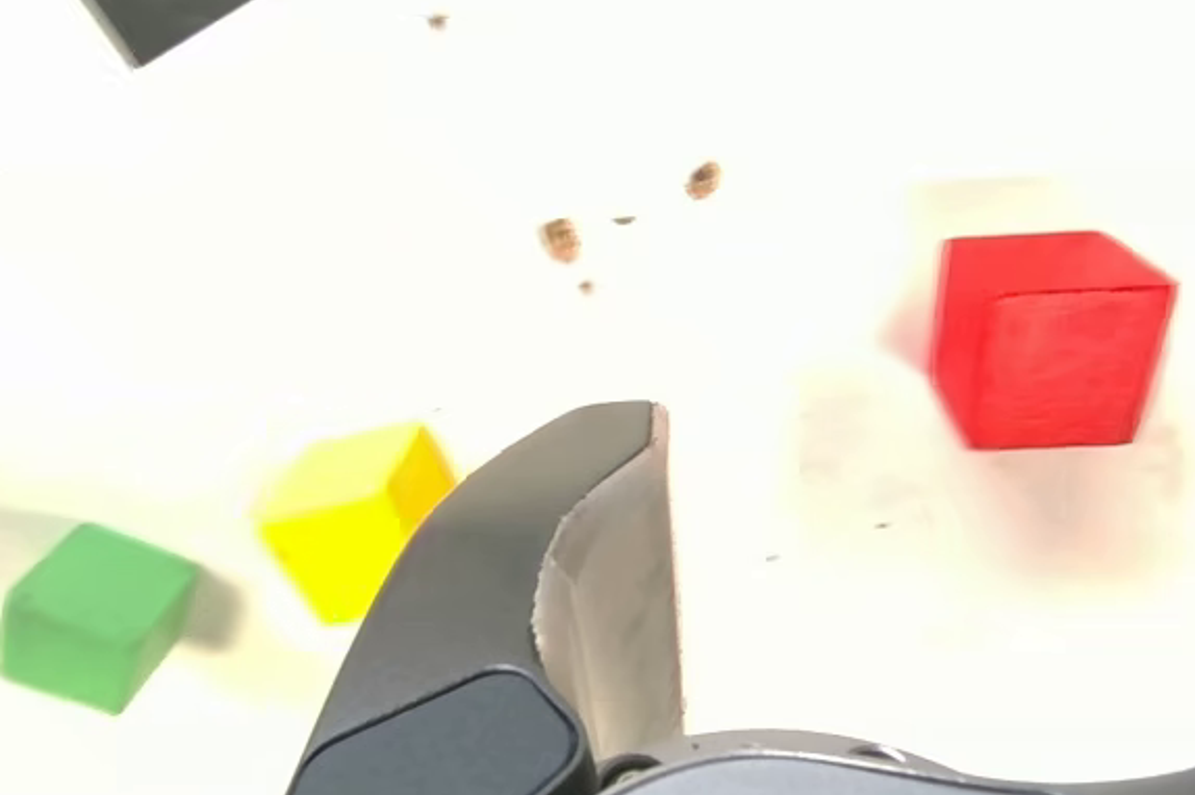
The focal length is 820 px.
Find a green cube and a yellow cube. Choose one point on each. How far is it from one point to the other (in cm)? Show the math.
Green cube: pixel (94, 614), depth ≈ 24.9 cm
Yellow cube: pixel (352, 515), depth ≈ 21.7 cm
Gap in the image plane ≈ 9.8 cm
Depth gap = 24.9 - 21.7 = 3.2 cm
Straight-line distance = √(gap in the image plane² + depth gap²) = √(9.8² + 3.2²) = 10.3 cm
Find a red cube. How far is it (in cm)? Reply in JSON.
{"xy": [1046, 338], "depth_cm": 17.2}
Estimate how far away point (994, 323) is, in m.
0.172
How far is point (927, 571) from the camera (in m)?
0.267
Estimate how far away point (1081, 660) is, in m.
0.285
